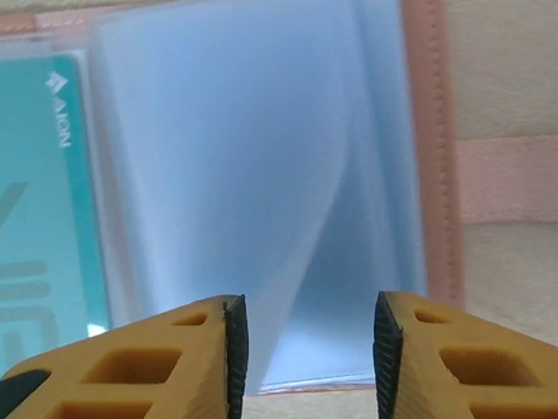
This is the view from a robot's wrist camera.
> What is the full left/right, up/down, forward/back move of the jaws toward the wallet @ (327, 152)?
Right 0.3 cm, up 1.6 cm and forward 3.5 cm.
> Test item: indicate whether the teal credit card @ (6, 279) is located left or right of the gripper.
a. right b. left
b
